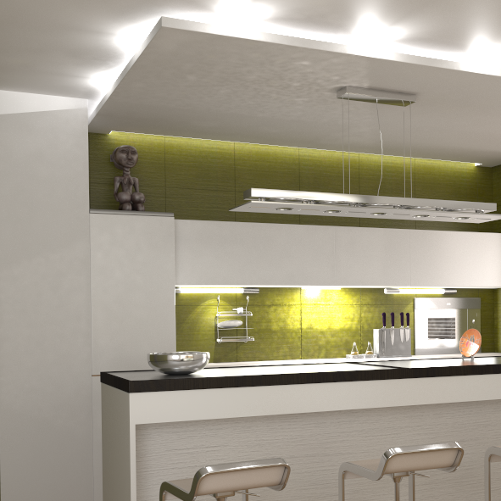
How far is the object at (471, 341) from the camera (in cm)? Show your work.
Endpoints: (470, 328), (470, 357)
True span ~ 18.1 cm
Apparent span = 357 - 328 = 29 px
Focal length ~ 750 px
Depth = focal length * true span / apparent span = 750 * 18.1 / 29 = 468.1 cm
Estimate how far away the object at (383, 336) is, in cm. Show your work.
Endpoints: (383, 311), (383, 355)
True span ~ 33.9 cm
Apparent span = 355 - 311 = 44 px
Depth = focal length * true span / apparent span = 750 * 33.9 / 44 = 577.8 cm
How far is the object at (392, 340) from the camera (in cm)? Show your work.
Endpoints: (373, 342), (411, 342)
True span ~ 29.9 cm
Apparent span = 411 - 373 = 38 px
Depth = focal length * true span / apparent span = 750 * 29.9 / 38 = 590.1 cm
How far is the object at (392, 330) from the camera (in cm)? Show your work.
Endpoints: (392, 312), (392, 345)
True span ~ 25.6 cm
Apparent span = 345 - 312 = 33 px
Depth = focal length * true span / apparent span = 750 * 25.6 / 33 = 581.8 cm
